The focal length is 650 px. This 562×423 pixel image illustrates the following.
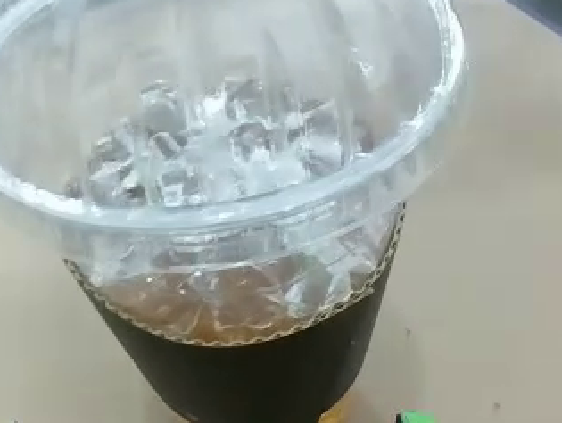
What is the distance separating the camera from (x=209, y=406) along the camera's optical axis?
14.8 cm

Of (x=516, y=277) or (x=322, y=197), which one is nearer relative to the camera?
(x=322, y=197)

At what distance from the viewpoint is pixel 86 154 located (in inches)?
3.46

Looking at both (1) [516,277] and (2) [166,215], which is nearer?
(2) [166,215]

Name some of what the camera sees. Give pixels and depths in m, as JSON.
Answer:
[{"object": "cup", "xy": [225, 143], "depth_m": 0.086}]

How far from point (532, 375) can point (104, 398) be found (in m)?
0.16

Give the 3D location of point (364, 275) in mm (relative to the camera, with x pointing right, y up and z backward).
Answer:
(16, -12, -121)

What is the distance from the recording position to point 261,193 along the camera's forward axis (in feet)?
0.28

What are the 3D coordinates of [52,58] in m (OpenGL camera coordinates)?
(-0.032, 0.022, -0.087)

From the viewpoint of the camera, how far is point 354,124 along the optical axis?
0.292 ft

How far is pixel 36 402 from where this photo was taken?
0.22 m

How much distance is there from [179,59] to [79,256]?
32 mm

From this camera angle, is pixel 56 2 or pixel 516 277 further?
pixel 516 277

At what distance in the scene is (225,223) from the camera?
83 millimetres

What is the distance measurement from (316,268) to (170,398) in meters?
0.07

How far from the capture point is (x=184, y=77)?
0.09 m

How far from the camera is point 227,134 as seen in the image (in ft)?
0.28

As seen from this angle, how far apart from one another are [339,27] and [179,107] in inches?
0.97
